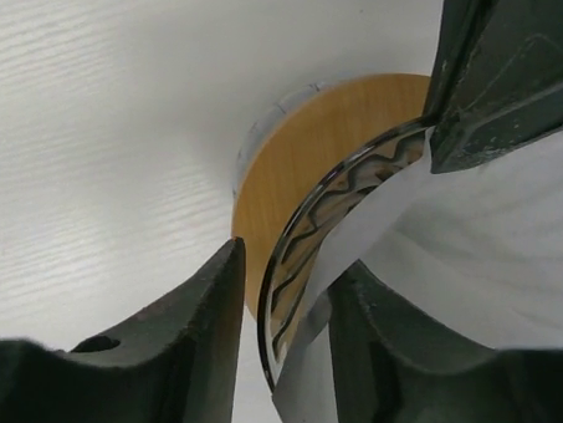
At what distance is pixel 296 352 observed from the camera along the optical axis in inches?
5.00

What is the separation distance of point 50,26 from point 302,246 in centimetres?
17.8

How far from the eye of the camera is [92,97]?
240 mm

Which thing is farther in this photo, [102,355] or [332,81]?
[332,81]

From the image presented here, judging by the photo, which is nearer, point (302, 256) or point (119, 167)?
point (302, 256)

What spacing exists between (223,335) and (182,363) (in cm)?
3.6

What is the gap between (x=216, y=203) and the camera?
27.3cm

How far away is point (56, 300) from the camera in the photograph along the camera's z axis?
26.7 cm

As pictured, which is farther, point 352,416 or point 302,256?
point 302,256

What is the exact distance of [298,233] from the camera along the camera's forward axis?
0.127 metres

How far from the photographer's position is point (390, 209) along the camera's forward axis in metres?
0.121

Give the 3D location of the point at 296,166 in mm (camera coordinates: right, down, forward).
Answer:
(5, -15, 162)

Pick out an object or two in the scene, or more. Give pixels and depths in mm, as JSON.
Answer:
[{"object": "filter", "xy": [520, 244], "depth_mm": 141}, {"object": "dripper", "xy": [297, 151], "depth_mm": 163}]

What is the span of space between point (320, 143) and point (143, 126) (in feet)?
0.405

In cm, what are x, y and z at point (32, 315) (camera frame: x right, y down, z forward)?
(-13.3, 5.5, 26.6)

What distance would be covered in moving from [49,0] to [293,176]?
6.02 inches

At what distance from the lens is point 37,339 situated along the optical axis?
0.889 ft

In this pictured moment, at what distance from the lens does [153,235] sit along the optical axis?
269 mm
